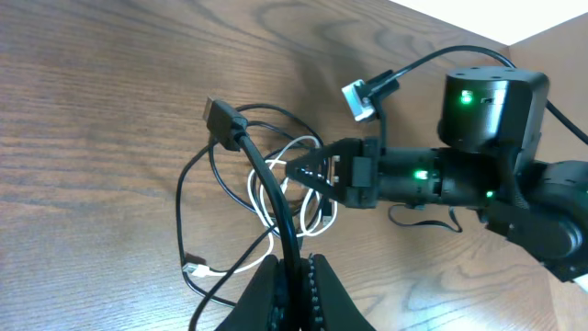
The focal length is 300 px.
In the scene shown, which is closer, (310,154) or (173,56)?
(310,154)

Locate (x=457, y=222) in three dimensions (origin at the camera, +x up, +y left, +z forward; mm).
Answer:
(-117, -330, 607)

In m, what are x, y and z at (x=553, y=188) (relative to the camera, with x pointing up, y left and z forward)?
(-0.016, -0.191, 0.219)

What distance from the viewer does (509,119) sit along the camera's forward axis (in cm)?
22.5

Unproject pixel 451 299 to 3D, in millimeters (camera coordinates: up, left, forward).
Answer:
(-255, -296, 566)

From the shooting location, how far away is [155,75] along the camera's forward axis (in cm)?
33.7

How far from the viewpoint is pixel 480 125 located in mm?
234

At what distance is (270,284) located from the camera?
0.236ft

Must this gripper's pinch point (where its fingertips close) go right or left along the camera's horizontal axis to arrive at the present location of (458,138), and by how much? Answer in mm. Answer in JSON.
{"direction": "right", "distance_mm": 136}

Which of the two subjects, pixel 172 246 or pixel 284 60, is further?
pixel 284 60

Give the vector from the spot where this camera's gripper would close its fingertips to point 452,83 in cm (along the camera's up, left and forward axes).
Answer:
(9.9, -12.5, 14.1)

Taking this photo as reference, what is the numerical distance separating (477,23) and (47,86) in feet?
2.788

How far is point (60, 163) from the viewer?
11.06 inches

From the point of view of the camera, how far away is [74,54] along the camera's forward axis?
0.298 m

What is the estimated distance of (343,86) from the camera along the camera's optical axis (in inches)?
19.23

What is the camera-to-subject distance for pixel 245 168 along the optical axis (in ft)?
1.248

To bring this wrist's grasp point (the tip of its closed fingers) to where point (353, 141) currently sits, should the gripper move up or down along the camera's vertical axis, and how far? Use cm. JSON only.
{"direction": "up", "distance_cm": 5.8}

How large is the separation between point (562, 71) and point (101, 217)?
102.6 centimetres

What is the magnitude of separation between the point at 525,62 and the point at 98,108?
1011mm

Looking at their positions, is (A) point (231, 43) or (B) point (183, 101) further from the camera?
(A) point (231, 43)

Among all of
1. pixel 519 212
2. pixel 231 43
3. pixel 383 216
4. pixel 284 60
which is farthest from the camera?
pixel 383 216

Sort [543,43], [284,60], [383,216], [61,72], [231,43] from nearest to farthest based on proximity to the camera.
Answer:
[61,72] → [231,43] → [284,60] → [383,216] → [543,43]

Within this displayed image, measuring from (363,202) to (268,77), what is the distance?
235 mm

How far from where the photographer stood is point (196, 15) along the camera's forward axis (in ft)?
1.218

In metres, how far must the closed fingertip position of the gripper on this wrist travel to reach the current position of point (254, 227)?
0.290

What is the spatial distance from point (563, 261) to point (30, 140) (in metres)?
0.453

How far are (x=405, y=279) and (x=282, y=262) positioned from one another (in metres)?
0.490
